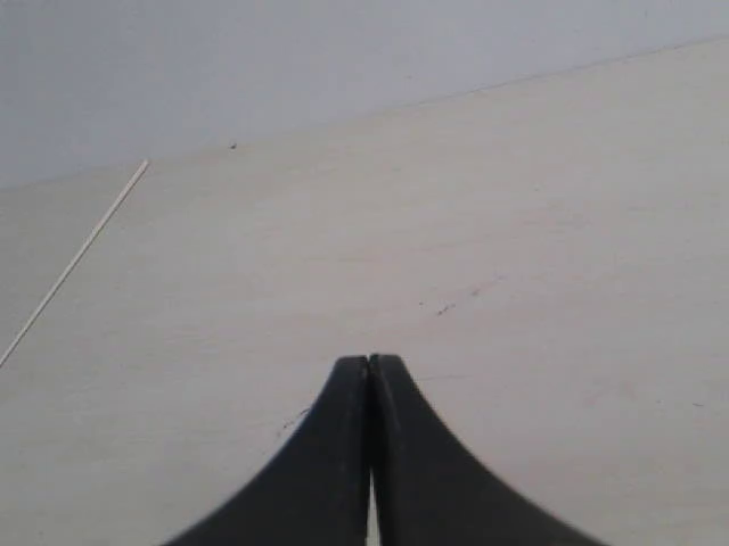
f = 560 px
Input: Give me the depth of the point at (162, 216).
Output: The estimated depth of the point at (162, 216) from the camera is 23.5 inches.
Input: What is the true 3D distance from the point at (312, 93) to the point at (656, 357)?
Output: Taking depth into account, the point at (312, 93) and the point at (656, 357) are 19.0 inches apart.
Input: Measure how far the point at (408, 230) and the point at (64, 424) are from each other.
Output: The Euclidean distance from the point at (408, 230) to the point at (64, 424) measures 11.3 inches.
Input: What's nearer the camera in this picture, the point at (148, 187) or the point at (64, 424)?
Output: Of the point at (148, 187) and the point at (64, 424), the shallower in depth is the point at (64, 424).
